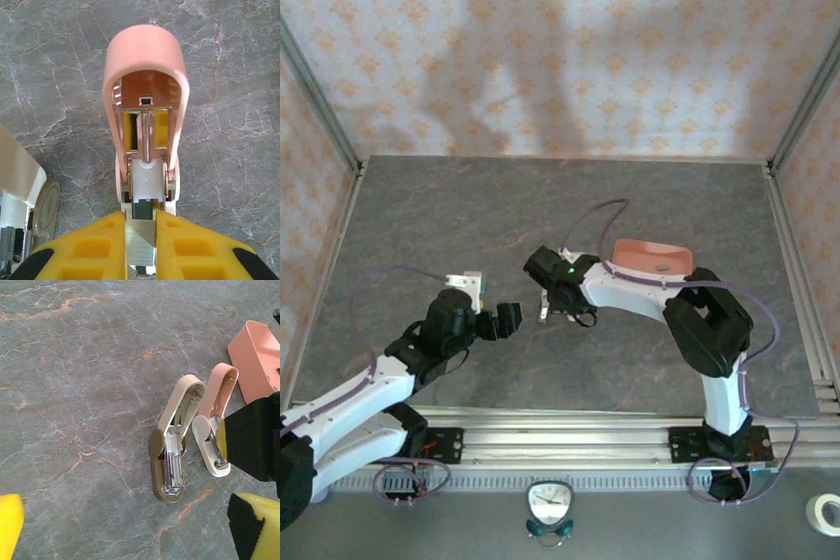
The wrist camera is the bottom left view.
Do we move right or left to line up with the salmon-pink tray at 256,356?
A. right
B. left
A
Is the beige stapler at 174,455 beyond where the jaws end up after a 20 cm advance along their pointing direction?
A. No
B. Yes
A
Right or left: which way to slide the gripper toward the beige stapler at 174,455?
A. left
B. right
B
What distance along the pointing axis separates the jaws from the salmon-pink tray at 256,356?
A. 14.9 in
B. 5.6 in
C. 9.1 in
C
